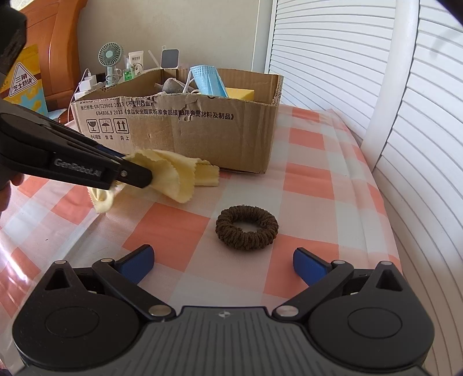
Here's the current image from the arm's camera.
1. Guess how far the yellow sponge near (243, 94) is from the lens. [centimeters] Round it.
29 centimeters
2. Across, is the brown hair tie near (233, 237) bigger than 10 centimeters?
Nope
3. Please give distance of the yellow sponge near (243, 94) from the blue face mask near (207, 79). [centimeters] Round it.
11 centimeters
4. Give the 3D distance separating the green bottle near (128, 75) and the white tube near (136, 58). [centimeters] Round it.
10 centimeters
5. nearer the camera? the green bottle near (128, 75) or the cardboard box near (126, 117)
The cardboard box
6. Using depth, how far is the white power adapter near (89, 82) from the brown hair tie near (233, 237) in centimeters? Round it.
86 centimeters
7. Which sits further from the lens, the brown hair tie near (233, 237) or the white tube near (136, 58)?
The white tube
